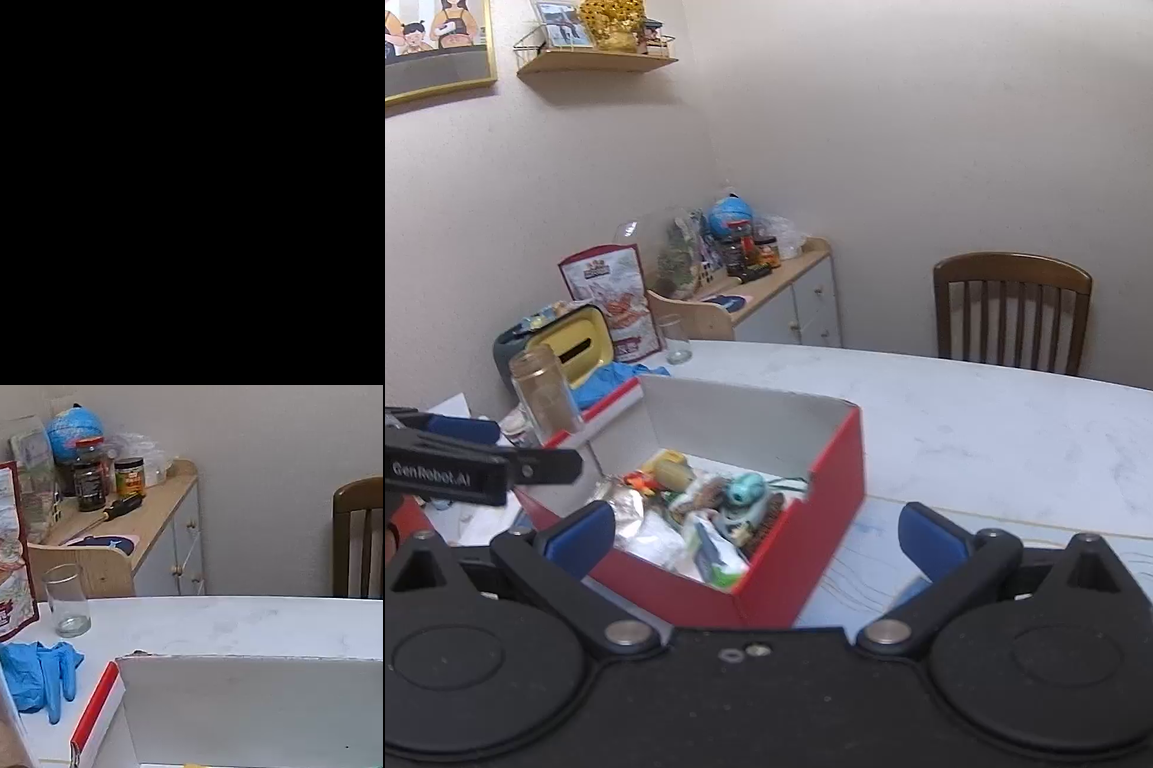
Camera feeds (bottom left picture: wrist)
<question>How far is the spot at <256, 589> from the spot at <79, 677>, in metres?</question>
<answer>0.876</answer>
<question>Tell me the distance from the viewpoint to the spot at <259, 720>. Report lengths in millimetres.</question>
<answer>390</answer>
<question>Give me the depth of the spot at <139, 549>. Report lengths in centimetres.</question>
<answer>82.6</answer>
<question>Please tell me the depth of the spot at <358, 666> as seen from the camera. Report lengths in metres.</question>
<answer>0.354</answer>
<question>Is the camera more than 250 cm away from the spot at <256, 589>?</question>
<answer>no</answer>
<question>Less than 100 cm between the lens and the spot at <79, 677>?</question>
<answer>yes</answer>
